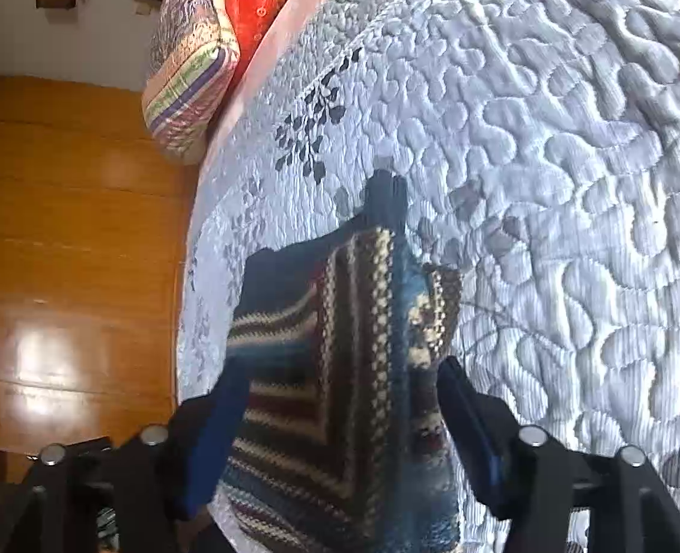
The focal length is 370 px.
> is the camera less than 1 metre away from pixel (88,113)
no
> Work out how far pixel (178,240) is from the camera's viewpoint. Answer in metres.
approx. 2.044 metres
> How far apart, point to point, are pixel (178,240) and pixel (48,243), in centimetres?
approx. 79.9 centimetres
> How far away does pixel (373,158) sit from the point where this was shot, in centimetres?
approx. 29.2 centimetres
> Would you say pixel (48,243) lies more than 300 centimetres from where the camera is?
no
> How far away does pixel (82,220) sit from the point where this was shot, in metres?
approx. 1.708 metres
